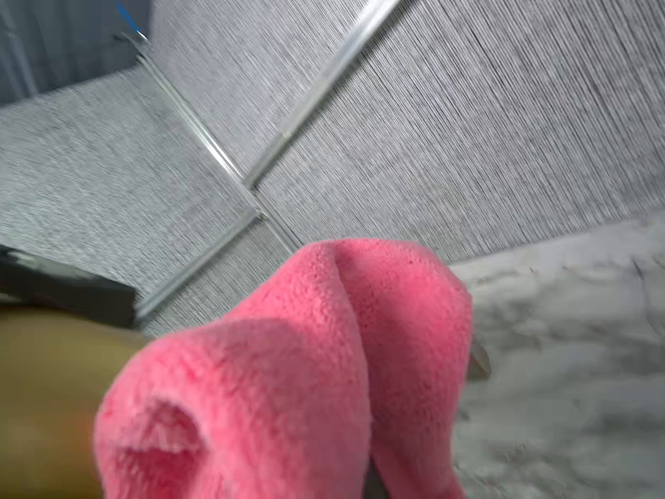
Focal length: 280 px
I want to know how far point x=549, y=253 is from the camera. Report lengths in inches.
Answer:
19.1 inches
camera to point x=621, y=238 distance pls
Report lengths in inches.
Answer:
16.3 inches
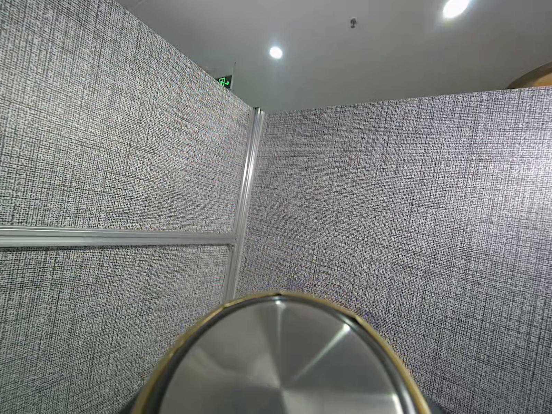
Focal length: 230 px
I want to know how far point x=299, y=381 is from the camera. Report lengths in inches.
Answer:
2.6 inches
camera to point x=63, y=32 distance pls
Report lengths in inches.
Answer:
17.4 inches
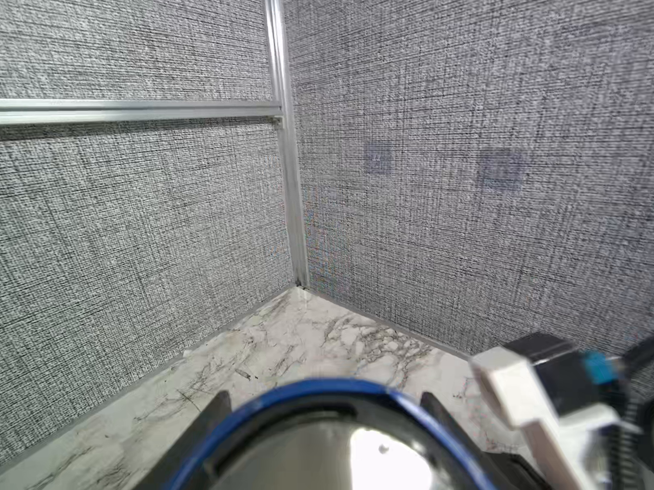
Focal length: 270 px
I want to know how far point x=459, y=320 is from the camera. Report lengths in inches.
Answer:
23.7 inches
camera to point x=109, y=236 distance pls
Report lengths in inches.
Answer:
19.3 inches
